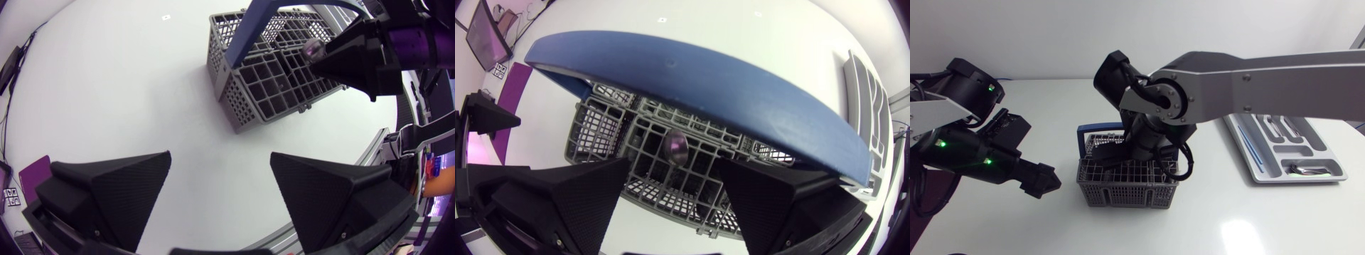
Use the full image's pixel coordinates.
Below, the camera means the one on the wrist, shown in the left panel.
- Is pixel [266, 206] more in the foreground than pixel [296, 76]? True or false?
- false
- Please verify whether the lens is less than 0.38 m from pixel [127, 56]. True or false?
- true
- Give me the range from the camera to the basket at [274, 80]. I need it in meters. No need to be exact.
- Estimated at 0.16 m.
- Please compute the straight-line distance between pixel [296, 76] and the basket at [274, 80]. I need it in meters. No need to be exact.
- They're about 0.04 m apart.
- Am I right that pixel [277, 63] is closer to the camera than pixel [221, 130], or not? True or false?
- true
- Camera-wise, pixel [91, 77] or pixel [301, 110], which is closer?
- Pixel [301, 110] is the nearer one.
